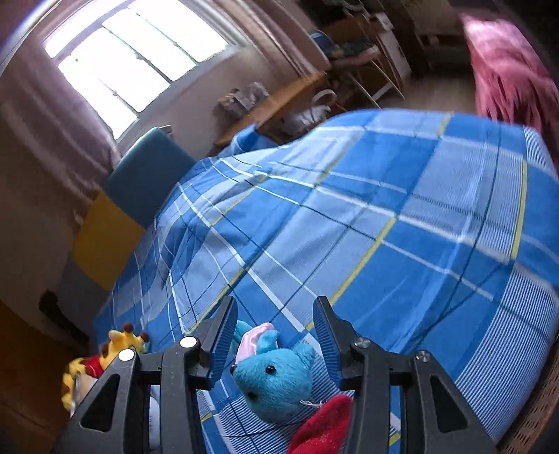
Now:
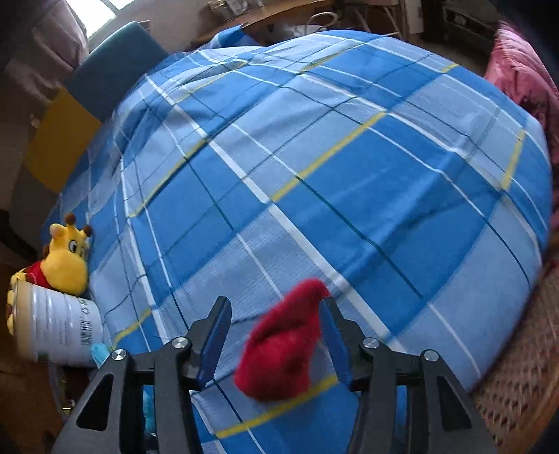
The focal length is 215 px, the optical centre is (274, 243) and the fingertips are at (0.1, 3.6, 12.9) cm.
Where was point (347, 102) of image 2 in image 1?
[360, 216]
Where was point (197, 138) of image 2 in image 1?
[237, 266]
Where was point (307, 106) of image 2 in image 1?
[326, 227]
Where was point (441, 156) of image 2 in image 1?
[449, 252]
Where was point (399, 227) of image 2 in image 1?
[412, 340]
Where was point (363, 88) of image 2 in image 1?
[372, 193]
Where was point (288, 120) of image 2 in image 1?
[312, 246]
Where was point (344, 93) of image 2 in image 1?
[356, 203]
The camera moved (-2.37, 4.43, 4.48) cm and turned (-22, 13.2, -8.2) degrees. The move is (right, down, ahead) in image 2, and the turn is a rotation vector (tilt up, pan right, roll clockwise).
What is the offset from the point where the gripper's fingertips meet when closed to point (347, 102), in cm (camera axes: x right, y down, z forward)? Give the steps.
In image 1: (360, 216)
Lens distortion: too large to triangulate
Estimated depth ≈ 20.3 cm
Right of the camera ≈ 8.5 cm
Down from the camera ≈ -16.7 cm
From the fingertips = (right, down, depth) - fingertips = (8.5, -16.7, 20.3) - (0.1, 3.6, 12.9) = (8.4, -20.3, 7.4) cm
If I closed now, would that point be between the fingertips? no
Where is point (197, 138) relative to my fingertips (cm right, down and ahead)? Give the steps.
In image 1: (237, 266)
Lens distortion: too large to triangulate
Estimated depth ≈ 27.1 cm
Right of the camera ≈ -11.2 cm
Down from the camera ≈ -15.3 cm
From the fingertips = (right, down, depth) - fingertips = (-11.2, -15.3, 27.1) - (0.1, 3.6, 12.9) = (-11.3, -18.9, 14.2) cm
If I closed now, would that point be between the fingertips? no
